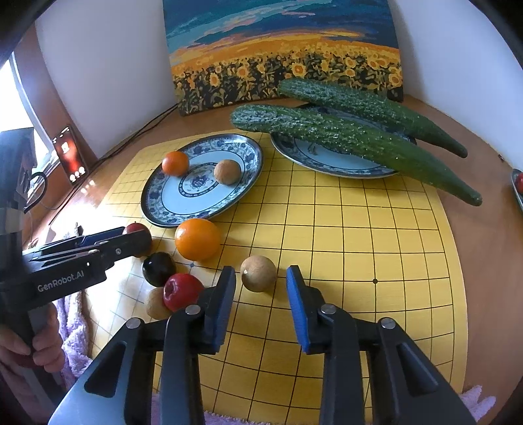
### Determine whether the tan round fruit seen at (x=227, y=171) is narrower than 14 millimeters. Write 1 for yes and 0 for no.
0

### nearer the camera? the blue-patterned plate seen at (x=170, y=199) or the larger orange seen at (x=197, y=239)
the larger orange

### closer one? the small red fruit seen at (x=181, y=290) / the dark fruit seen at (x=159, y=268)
the small red fruit

